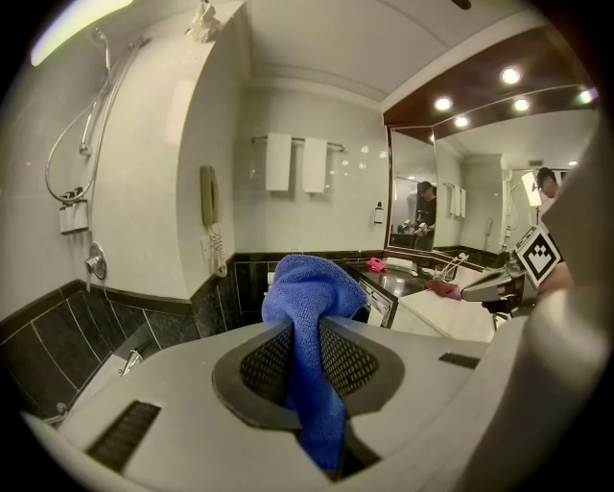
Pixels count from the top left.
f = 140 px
Input: What's the depth to the blue cloth at pixel 311,346?
Output: roughly 9.1 cm
Input: Tell me the distance between the camera and the spot at 337,223.
Output: roughly 101.6 cm
Input: the depth at the spot at 371,228?
Output: roughly 108.0 cm
Input: What depth would a depth sensor at the camera report for the spot at 252,127?
Output: roughly 77.2 cm
